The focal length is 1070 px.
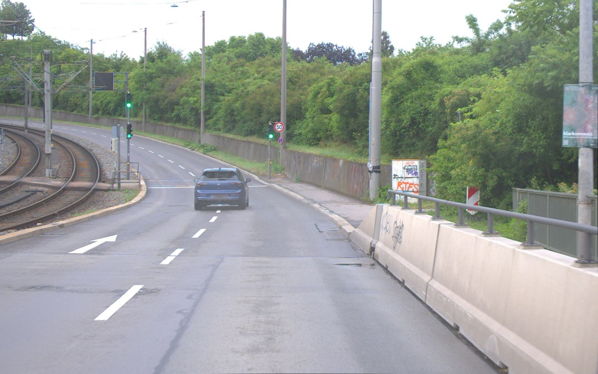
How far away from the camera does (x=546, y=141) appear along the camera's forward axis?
23973 mm

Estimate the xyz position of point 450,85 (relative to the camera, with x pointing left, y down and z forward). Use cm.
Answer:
(-568, -357, 3946)

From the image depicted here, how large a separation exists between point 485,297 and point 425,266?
3.71 metres

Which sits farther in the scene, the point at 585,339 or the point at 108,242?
the point at 108,242

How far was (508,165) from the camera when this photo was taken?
24432 mm

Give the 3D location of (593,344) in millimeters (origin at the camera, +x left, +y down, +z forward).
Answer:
(-1711, 925, 6153)

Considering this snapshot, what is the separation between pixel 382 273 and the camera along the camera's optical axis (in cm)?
1543

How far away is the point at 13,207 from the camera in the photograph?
3807cm

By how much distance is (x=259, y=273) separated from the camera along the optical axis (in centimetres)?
1524

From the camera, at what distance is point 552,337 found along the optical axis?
6.97 meters

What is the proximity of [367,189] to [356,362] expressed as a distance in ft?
107

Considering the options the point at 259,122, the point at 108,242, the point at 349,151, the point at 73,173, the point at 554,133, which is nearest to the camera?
the point at 108,242

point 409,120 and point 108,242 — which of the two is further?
point 409,120

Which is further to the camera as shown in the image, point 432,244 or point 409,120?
point 409,120

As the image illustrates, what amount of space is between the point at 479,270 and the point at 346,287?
427cm

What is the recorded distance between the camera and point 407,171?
3716cm

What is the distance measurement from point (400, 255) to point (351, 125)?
1470 inches

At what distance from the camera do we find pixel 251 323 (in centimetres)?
1046

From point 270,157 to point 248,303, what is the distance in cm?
6051

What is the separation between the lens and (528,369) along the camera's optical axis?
7.41 metres

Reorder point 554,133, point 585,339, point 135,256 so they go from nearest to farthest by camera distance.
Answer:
point 585,339, point 135,256, point 554,133

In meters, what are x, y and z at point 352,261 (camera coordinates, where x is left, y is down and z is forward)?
(-0.89, 1.25, 16.99)

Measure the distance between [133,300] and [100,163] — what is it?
199ft
